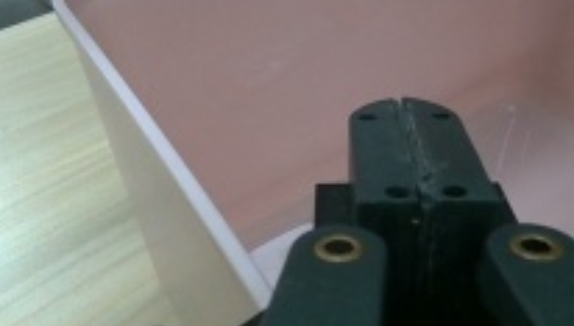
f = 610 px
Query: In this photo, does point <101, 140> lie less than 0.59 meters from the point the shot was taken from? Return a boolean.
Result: True
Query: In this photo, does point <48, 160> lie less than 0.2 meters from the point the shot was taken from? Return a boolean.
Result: False
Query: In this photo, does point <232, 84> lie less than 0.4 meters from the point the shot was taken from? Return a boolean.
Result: True
